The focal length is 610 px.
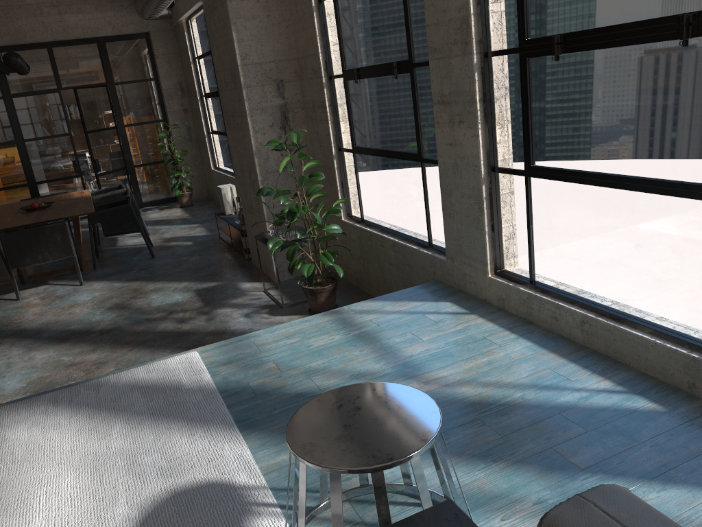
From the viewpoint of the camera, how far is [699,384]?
2456mm

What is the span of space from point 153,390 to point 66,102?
15613mm

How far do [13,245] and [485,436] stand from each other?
609cm

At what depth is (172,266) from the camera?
7.26 meters

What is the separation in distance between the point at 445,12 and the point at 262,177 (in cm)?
285

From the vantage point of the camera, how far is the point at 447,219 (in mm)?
3939

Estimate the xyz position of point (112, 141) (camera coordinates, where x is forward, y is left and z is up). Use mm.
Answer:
(11141, 4366, 2230)

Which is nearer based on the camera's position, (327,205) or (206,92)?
(327,205)

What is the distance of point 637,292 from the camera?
2.73 m

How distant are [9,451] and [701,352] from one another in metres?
3.02

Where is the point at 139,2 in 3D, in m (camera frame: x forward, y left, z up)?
(9.18, 3.19, 3.94)

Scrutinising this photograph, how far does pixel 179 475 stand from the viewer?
2413 mm

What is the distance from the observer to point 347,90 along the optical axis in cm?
503

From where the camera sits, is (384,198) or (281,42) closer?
(384,198)

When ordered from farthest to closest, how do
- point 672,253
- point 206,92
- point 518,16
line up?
point 206,92 → point 518,16 → point 672,253

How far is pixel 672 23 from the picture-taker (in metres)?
2.27

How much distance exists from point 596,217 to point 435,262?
1.49m

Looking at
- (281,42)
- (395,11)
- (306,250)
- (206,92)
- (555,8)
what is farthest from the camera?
(206,92)

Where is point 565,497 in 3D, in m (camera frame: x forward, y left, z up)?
(2.02, -0.71, -0.78)

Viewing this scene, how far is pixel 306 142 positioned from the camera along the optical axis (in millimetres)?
5958

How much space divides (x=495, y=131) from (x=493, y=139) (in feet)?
0.16

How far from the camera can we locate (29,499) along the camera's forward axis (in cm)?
238

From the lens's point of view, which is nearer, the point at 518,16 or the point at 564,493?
the point at 564,493
